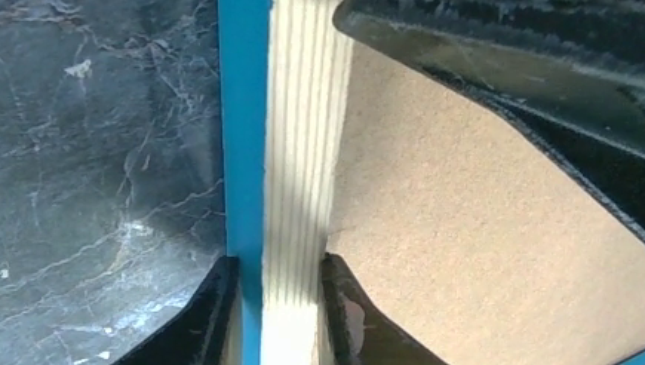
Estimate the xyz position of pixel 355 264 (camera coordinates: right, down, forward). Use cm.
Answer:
(0.9, 2.3, 17.8)

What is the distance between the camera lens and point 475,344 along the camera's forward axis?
0.26m

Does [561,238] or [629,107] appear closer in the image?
[629,107]

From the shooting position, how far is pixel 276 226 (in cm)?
13.4

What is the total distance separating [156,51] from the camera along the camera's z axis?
0.349 ft

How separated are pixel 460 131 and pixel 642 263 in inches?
6.88

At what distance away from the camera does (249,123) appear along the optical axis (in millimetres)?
119

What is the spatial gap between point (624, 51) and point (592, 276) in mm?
229

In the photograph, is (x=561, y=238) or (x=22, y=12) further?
(x=561, y=238)

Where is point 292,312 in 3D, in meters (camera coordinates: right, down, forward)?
(-0.007, 0.032, 0.156)

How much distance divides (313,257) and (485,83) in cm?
7.2

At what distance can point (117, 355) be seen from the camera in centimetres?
16.0

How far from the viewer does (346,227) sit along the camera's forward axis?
165 mm

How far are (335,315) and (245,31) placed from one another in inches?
1.93

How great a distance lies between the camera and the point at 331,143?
0.12 meters

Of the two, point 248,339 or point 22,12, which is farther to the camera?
point 248,339

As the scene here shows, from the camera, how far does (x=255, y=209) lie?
0.432 feet

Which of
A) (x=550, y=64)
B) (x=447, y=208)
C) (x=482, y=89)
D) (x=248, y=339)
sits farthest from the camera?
(x=447, y=208)

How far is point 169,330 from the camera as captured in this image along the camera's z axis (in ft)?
0.32

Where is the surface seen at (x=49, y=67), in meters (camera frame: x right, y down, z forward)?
(-0.043, -0.018, 0.099)

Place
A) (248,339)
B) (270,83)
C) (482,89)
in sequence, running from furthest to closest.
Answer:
(248,339) → (270,83) → (482,89)

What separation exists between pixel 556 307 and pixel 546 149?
0.20m

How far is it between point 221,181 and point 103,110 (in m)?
0.03
